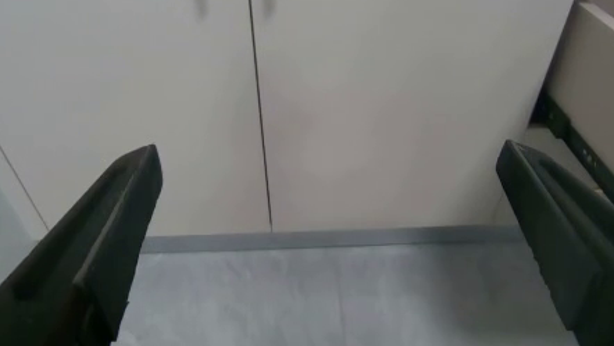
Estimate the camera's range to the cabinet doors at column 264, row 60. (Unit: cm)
It's 60.8 centimeters away.

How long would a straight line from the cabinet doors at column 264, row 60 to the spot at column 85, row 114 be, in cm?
About 27.1 centimeters.

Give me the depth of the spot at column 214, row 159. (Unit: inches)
I'd estimate 28.1 inches.

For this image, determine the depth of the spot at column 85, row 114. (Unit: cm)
I'd say 64.0 centimeters.

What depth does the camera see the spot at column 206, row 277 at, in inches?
Roughly 35.1 inches.

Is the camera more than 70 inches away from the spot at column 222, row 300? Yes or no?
no

